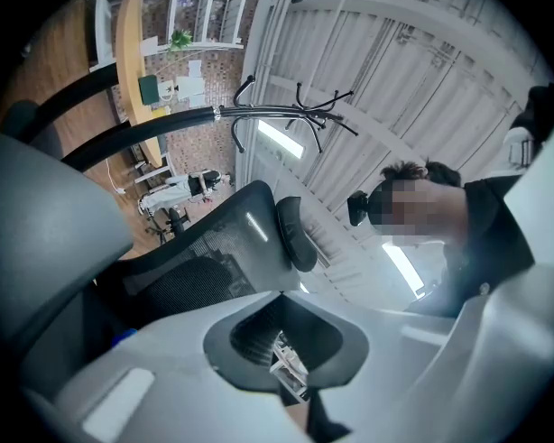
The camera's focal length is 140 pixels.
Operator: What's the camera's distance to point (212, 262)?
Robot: Approx. 307 mm
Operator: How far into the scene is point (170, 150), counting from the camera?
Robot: Approx. 2063 mm
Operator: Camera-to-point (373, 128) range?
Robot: Approx. 1184 mm
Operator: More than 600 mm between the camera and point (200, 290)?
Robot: Nope
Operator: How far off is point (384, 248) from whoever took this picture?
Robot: Approx. 1325 mm
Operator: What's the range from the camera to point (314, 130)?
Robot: Approx. 554 mm
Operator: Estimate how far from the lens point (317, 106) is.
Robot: Approx. 482 mm
